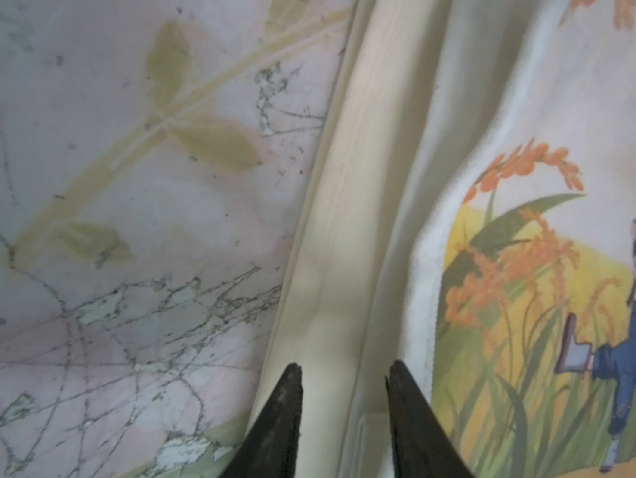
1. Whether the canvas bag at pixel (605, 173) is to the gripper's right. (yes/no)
Yes
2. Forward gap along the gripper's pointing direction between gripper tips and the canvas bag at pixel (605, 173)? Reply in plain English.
Projected onto the approach axis, the distance from the fingertips to the canvas bag at pixel (605, 173) comes to 76 mm.
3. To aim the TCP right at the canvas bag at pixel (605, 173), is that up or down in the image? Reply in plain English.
In this camera frame, the fingers aim at the canvas bag at pixel (605, 173) once they move up.
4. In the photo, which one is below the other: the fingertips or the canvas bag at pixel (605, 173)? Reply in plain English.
The fingertips appear below the canvas bag at pixel (605, 173) in the photo.
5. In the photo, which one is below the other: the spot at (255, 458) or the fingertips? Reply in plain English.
In the photo, the spot at (255, 458) is below the fingertips.
